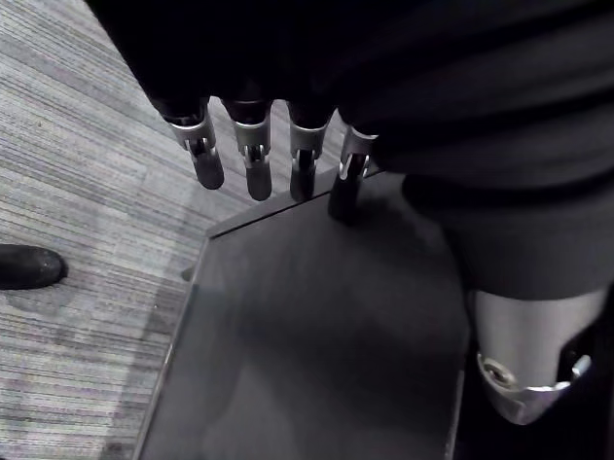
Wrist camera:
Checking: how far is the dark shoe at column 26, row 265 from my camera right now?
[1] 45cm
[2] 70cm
[1] 45cm
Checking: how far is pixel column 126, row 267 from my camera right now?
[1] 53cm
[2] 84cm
[1] 53cm
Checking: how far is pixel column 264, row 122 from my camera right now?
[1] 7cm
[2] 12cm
[2] 12cm
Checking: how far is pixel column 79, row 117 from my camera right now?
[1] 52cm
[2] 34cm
[1] 52cm
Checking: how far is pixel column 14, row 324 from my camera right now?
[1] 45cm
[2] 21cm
[1] 45cm
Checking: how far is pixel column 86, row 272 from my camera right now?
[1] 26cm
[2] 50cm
[2] 50cm
